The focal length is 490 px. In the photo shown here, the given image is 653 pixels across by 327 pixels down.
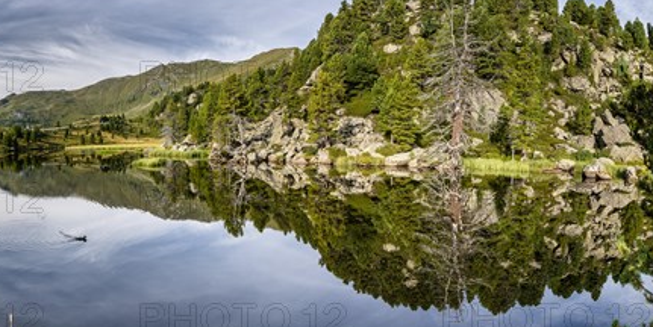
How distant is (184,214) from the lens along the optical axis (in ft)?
109

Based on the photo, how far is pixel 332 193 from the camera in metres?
43.5

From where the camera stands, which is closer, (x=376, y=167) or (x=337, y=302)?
(x=337, y=302)

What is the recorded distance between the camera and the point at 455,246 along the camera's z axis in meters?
21.9

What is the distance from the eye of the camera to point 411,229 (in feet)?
84.5

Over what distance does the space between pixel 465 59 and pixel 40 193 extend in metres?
42.9

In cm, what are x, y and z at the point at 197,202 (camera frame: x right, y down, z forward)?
(-1038, 311, 3860)

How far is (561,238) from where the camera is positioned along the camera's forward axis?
24577mm

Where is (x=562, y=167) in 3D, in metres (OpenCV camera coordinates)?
(33.99, 0.57, 73.85)

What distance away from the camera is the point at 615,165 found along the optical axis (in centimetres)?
6954

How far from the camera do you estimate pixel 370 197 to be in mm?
39686

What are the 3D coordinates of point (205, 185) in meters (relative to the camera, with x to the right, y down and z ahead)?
(-12.99, 2.36, 51.37)

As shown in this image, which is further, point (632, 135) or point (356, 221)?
point (356, 221)

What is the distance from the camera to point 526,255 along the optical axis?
2088 centimetres

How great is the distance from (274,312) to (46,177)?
61.3m

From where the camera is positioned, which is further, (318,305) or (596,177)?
(596,177)

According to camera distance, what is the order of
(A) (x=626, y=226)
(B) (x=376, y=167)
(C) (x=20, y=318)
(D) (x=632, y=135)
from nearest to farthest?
(D) (x=632, y=135) < (C) (x=20, y=318) < (A) (x=626, y=226) < (B) (x=376, y=167)

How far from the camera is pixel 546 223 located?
2858 cm

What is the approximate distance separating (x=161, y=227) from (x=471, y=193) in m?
26.0

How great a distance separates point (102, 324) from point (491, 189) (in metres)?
38.7

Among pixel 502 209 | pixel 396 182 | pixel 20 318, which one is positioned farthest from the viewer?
pixel 396 182

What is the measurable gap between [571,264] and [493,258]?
2.97 m

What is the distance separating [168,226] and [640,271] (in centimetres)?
2463
